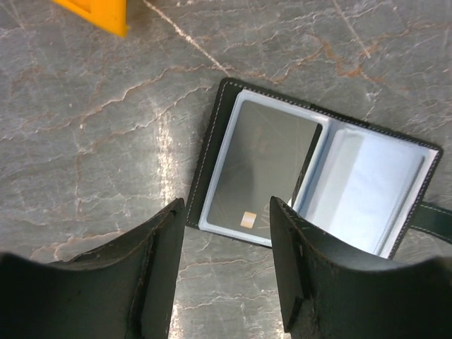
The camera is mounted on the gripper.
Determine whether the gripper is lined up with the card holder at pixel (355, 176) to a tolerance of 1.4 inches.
No
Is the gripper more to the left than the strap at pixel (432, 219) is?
Yes
